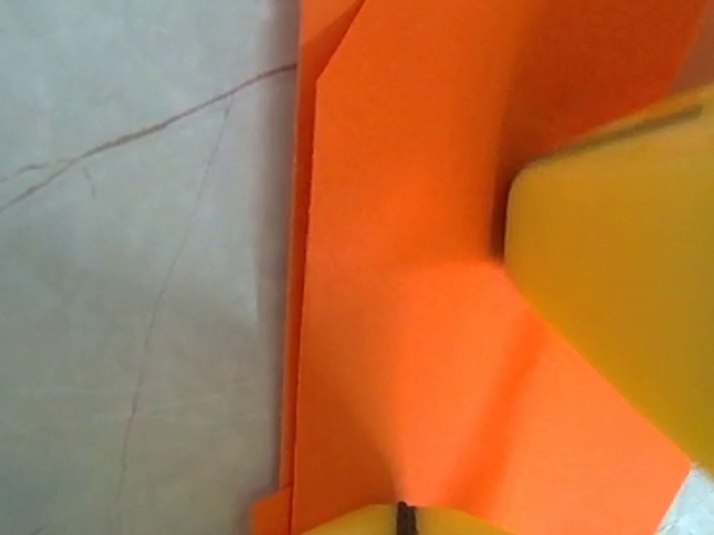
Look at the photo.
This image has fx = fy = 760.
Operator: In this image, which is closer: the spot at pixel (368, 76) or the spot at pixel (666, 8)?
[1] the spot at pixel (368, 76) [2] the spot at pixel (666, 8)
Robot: 1
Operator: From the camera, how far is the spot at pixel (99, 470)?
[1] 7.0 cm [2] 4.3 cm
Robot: 1
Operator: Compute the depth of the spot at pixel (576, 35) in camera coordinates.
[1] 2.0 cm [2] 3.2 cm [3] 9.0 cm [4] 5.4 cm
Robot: 3
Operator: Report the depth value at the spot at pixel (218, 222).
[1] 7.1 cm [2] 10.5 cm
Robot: 1
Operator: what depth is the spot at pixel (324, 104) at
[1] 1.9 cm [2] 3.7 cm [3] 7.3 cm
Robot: 3
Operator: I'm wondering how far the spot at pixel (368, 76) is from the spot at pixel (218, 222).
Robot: 2.1 cm
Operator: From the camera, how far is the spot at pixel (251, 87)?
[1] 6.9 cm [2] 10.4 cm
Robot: 1
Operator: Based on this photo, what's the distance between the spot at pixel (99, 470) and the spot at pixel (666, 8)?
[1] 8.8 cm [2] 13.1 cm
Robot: 1
